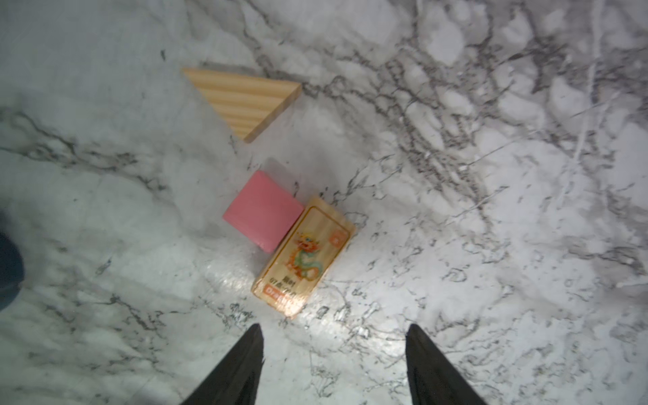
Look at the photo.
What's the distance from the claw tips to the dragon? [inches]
approximately 1.6 inches
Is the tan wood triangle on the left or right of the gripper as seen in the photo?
left
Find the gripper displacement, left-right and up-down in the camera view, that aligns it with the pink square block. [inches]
1.4 inches to the left / 1.4 inches up
